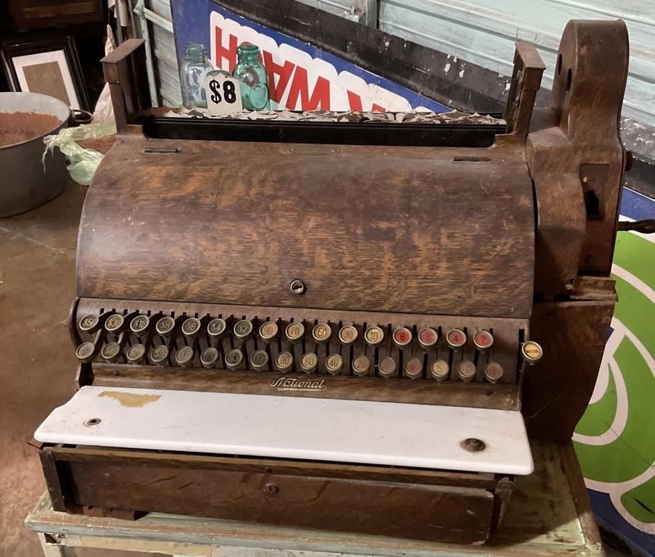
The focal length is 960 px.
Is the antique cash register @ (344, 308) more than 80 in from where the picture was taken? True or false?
False

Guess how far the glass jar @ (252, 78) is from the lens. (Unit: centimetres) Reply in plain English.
The glass jar @ (252, 78) appears at a camera distance of 204.9 cm.

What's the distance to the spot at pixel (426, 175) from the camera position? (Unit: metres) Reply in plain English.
The camera sees the spot at pixel (426, 175) at a depth of 1.245 m.

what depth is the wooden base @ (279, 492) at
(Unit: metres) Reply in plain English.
The range from the camera to the wooden base @ (279, 492) is 1.183 m.

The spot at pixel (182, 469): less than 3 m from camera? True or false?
True

